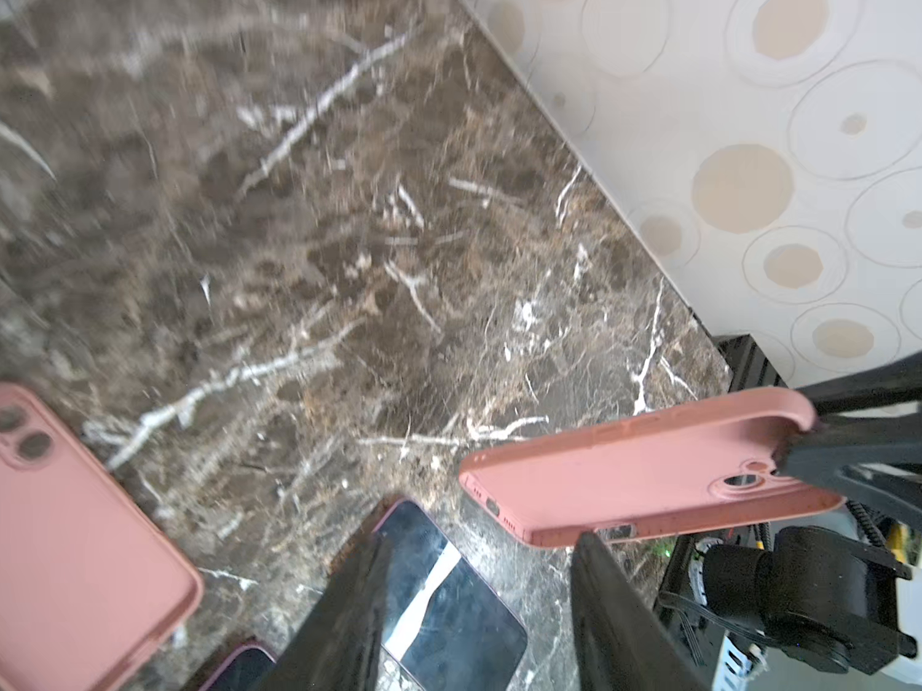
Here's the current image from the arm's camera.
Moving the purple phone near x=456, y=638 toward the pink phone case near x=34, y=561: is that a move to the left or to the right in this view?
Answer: left
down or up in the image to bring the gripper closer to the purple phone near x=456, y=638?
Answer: down
